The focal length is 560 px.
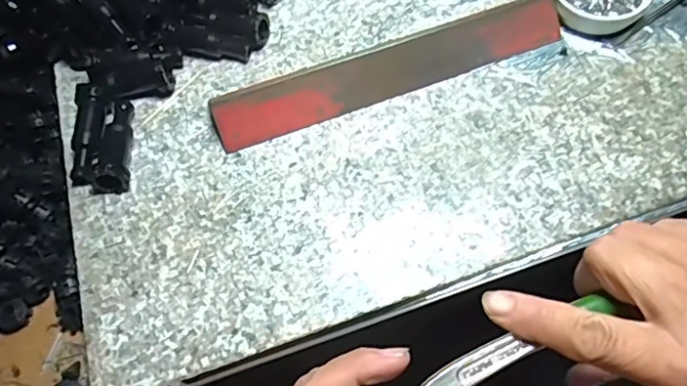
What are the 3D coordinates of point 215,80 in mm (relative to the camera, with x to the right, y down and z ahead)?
(-95, -83, 419)

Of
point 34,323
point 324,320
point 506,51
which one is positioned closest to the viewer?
point 324,320

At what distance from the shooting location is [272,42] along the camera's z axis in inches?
17.14

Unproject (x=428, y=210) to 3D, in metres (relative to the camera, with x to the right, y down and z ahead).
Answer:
(0.055, 0.011, 0.358)

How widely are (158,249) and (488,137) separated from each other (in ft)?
0.749

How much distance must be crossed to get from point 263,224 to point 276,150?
55mm

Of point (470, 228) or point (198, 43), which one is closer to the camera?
point (470, 228)

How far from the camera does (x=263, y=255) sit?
1.144 ft

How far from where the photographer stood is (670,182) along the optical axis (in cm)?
35.7

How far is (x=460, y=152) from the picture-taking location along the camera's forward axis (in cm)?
37.7

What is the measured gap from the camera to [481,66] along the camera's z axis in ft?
1.348

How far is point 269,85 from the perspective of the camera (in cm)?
37.9

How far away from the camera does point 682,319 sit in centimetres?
20.5

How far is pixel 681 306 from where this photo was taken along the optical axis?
206mm

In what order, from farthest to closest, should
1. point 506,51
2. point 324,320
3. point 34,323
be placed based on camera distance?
point 506,51 > point 34,323 > point 324,320

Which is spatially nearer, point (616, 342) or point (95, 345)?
point (616, 342)

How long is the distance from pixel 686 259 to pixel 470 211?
0.485 ft

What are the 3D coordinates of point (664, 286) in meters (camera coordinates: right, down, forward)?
(0.122, 0.036, 0.211)

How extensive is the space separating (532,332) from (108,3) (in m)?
0.372

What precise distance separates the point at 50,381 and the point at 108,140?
15.1 centimetres

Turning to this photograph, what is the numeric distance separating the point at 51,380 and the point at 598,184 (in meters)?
0.361

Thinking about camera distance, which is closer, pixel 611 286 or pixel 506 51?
pixel 611 286

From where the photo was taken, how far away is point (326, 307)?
331 mm
